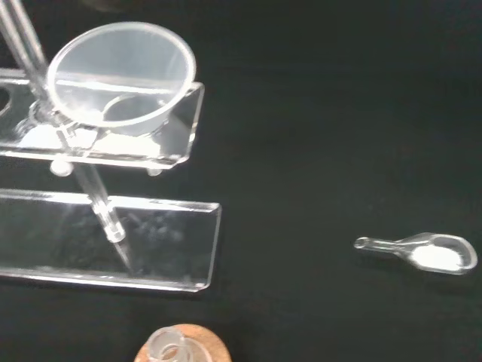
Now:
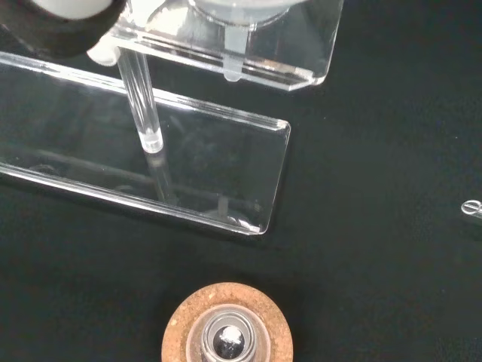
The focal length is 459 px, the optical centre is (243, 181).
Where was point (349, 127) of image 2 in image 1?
[265, 200]
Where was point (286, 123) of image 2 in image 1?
[218, 204]
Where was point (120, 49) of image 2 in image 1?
[73, 163]
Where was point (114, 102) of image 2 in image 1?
[87, 211]
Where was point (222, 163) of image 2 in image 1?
[171, 241]
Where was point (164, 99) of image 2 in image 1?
[122, 202]
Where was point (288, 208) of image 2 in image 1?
[224, 266]
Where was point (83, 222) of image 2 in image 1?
[67, 302]
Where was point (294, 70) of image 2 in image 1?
[172, 158]
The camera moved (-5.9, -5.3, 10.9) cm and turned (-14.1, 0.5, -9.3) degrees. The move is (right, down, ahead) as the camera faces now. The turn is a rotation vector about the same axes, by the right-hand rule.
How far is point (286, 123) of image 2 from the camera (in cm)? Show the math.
Match in image 1: (218, 204)
Lens distortion: small
Without the rotation = (218, 204) rotated by (14.1, -0.5, 9.3) degrees = (219, 86)
Shift in x = 219 - 286 = -67 px
Pixels from centre = 219 - 243 = -24 px
Depth = (focal length * move right - pixels from centre * move ahead) / shift = (459 * (-5.9) - (-24) * 10.9) / (-67) = (-2708.1 - (-261.6)) / (-67) = -2446.5 / (-67) = 36.5 cm
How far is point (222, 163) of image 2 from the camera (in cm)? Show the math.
Match in image 1: (171, 241)
Lens distortion: small
Without the rotation = (171, 241) rotated by (14.1, -0.5, 9.3) degrees = (167, 115)
Shift in x = 167 - 222 = -55 px
Pixels from centre = 167 - 243 = -76 px
Depth = (focal length * move right - pixels from centre * move ahead) / shift = (459 * (-5.9) - (-76) * 10.9) / (-55) = (-2708.1 - (-828.4)) / (-55) = -1879.7 / (-55) = 34.2 cm
